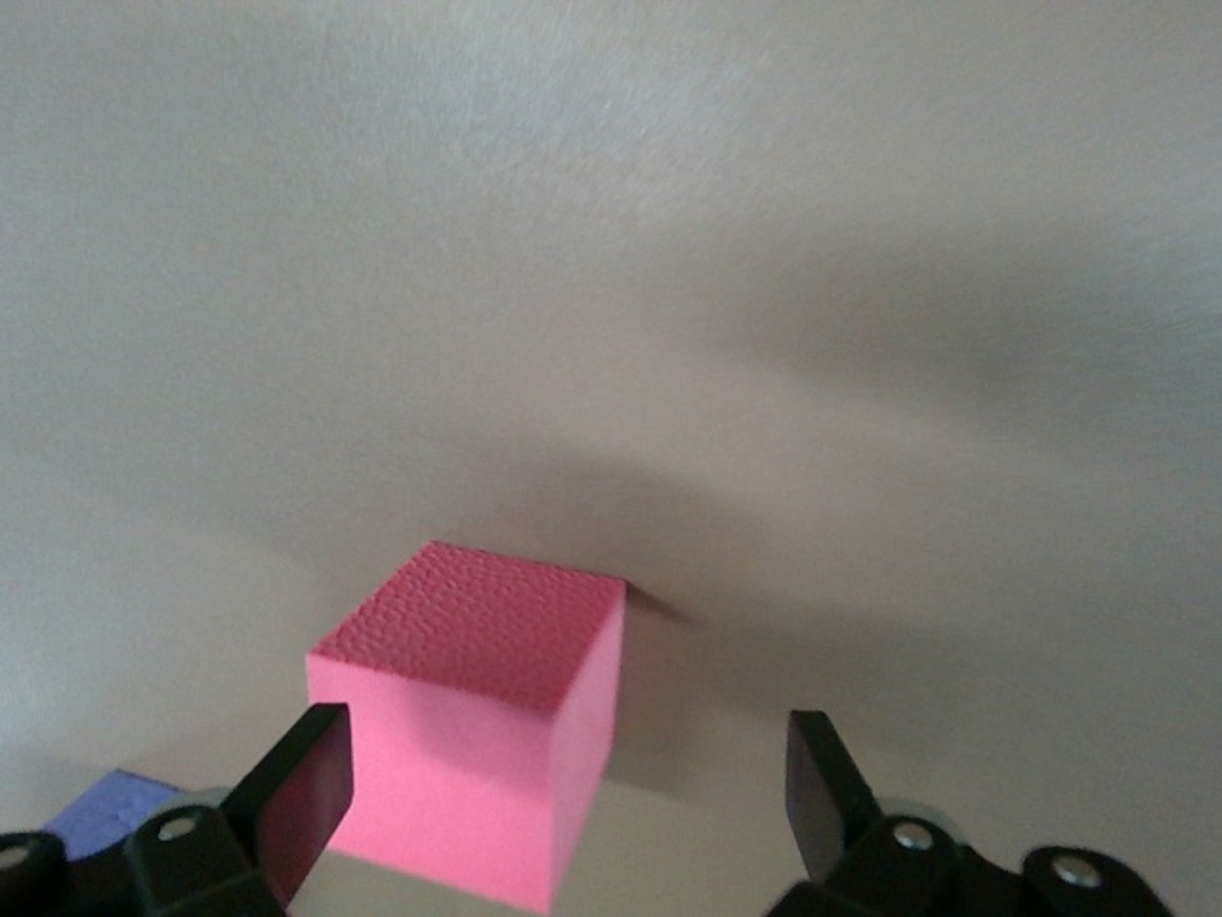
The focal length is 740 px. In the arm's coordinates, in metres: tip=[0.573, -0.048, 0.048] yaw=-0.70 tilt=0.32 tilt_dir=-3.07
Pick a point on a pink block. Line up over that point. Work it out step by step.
Pink block: at (472, 669)
Spot straight below the gripper: (572, 742)
Error right in the image ≈ -0.024 m
Error up in the image ≈ 0.015 m
Image right, in the arm's axes = (cos(yaw), sin(yaw)) = (cos(-0.70), sin(-0.70)) = (0.765, -0.644)
Image up, in the arm's axes = (-sin(yaw), cos(yaw)) = (0.644, 0.765)
Move = error right · image right + error up · image up = -0.024 · (0.765, -0.644) + 0.015 · (0.644, 0.765) = (-0.009, 0.027) m
Target = tip + move = (0.573, -0.048) + (-0.009, 0.027) = (0.564, -0.021) m
Distance to move = √((-0.009)² + 0.027²) = 0.028 m
Lined up already (within 0.02 m)? 0.028 ≥ 0.02, so no
